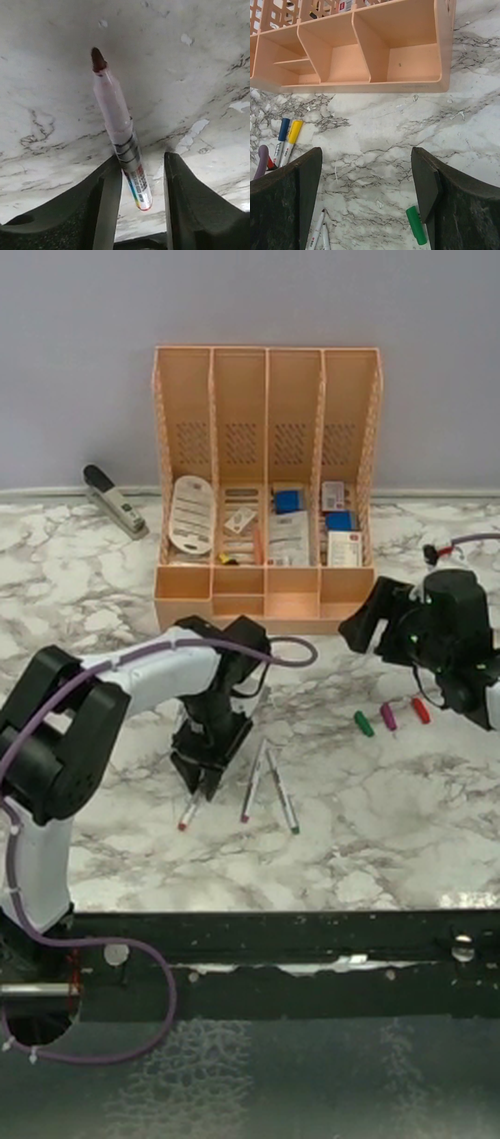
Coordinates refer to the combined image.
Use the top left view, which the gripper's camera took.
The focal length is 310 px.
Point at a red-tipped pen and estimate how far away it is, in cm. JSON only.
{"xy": [113, 113], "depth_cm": 10.6}
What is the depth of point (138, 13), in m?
0.078
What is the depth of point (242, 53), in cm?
9.5
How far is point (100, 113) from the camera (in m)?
0.114
